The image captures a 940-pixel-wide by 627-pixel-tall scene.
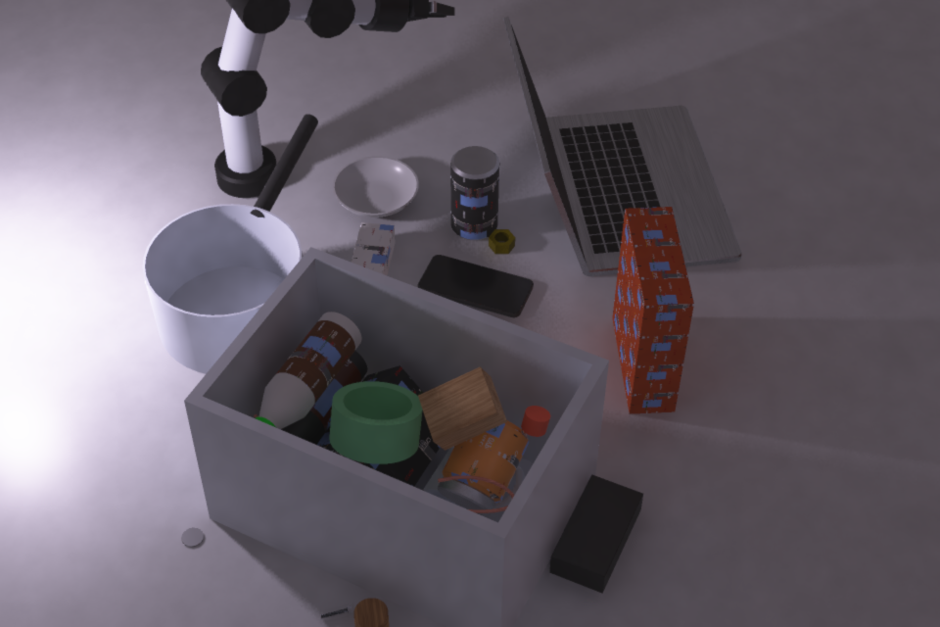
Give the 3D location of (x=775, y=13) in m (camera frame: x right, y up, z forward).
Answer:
(0.500, 0.492, 2.394)

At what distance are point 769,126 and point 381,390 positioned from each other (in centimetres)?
86.7

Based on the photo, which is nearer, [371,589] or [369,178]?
[371,589]

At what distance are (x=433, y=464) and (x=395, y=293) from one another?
0.758 ft

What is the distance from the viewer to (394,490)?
147.9cm

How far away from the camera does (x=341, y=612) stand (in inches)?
64.14

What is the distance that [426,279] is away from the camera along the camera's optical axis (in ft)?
6.46

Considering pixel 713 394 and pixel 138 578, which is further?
pixel 713 394

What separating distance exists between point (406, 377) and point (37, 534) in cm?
46.6

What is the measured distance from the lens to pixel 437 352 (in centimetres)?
171.1

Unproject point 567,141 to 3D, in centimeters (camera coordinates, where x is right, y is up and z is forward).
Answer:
(14.4, 25.4, 215.5)

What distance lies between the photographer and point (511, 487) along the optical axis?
5.732ft

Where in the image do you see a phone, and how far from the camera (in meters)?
(476, 285), 1.963 meters

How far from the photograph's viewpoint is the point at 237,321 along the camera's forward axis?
5.874 ft

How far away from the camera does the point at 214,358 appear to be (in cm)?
183.8

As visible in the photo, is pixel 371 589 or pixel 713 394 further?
pixel 713 394

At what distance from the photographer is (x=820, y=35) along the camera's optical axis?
235.4 cm

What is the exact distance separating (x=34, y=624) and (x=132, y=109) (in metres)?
0.89
